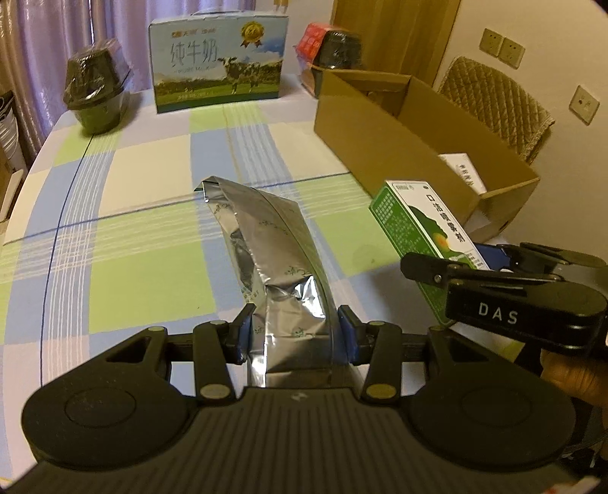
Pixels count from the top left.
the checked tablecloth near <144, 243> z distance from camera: 311 mm
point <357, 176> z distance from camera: 426 mm
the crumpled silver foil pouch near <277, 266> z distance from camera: 120 mm
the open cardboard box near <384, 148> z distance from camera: 346 mm
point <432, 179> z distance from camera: 289 mm
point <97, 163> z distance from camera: 389 mm
